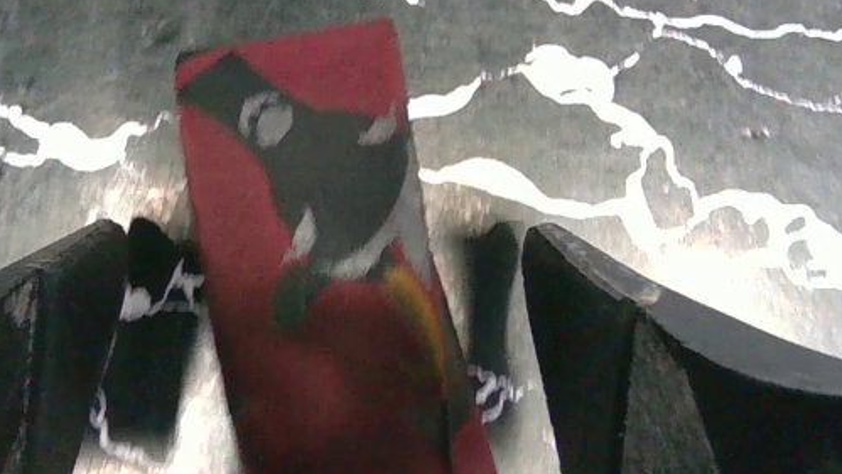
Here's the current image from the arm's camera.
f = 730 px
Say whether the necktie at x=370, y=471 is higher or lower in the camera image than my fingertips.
lower
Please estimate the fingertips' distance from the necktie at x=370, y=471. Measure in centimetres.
5.0
